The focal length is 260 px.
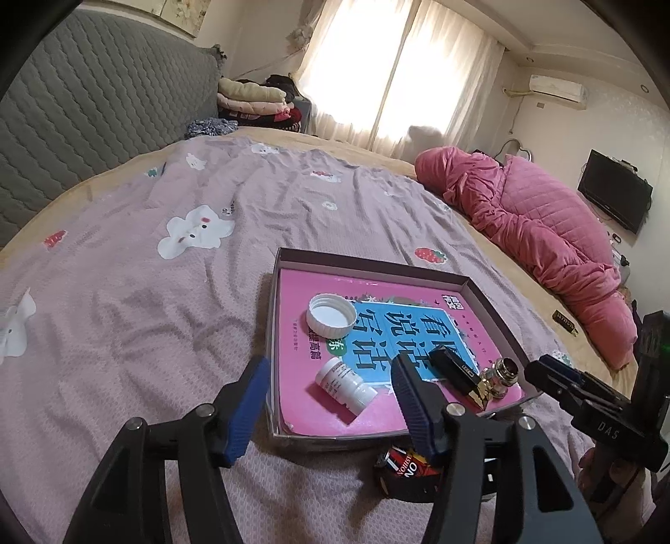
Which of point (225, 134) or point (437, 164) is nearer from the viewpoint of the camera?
point (437, 164)

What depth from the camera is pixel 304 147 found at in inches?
41.64

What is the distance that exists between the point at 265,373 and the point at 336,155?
120.8 centimetres

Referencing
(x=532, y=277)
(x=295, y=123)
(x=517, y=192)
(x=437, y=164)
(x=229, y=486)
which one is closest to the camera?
(x=229, y=486)

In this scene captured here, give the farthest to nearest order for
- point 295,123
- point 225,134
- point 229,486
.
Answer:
point 295,123, point 225,134, point 229,486

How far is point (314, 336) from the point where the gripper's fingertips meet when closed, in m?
0.119

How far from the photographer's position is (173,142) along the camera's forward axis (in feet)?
2.768

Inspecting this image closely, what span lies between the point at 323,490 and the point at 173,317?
20.2 cm

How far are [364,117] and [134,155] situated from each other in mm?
2416

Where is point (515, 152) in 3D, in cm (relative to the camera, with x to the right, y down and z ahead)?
(234.9, -179.3, 230.1)

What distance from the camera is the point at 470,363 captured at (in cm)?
26.8

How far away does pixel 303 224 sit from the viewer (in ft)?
1.451

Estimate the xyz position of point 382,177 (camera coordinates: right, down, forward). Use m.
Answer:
(0.183, -0.422, 0.860)

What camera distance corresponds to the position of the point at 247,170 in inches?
22.66

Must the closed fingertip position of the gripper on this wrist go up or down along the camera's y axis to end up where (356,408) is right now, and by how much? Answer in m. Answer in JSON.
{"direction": "down", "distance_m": 0.052}

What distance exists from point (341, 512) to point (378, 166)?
4.265ft

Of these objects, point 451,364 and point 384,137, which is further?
point 384,137

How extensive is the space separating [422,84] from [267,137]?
2185 millimetres

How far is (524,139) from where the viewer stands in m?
2.048

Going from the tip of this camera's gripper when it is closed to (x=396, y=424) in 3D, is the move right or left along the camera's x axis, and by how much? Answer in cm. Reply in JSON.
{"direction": "right", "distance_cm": 5.4}

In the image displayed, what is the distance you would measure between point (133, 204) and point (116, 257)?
16.0 centimetres

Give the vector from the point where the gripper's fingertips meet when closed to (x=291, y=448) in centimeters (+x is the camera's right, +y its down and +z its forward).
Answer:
(-2.7, 7.0, 1.8)

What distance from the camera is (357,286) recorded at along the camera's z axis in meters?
0.332

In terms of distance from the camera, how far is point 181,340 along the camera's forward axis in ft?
0.677

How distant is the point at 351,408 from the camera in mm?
182

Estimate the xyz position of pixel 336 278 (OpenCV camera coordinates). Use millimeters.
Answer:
(6, -19, 334)
